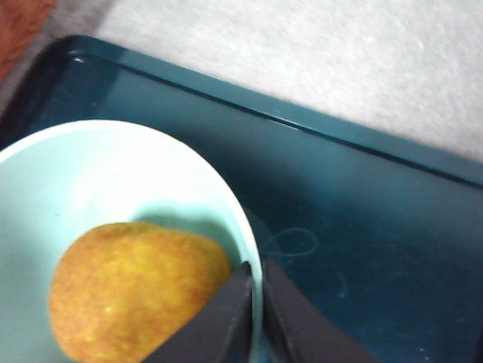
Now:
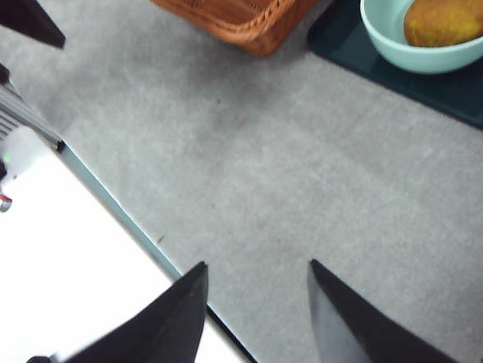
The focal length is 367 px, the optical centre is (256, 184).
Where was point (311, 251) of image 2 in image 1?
out of view
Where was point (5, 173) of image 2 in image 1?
out of view
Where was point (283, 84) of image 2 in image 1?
out of view
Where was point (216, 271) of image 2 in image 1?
out of view
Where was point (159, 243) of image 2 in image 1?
out of view
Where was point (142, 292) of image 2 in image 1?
out of view
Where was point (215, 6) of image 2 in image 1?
out of view
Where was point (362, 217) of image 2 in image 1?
out of view
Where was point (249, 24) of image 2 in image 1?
out of view
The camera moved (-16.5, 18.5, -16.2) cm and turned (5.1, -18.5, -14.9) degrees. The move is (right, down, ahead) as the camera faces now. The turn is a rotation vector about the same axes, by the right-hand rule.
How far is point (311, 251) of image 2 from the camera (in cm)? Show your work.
Same point in image 1: out of view, so can't triangulate
Depth by eye ≈ 30.3 cm
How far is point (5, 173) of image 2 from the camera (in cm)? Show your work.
Same point in image 1: out of view, so can't triangulate
Depth by eye ≈ 47.3 cm
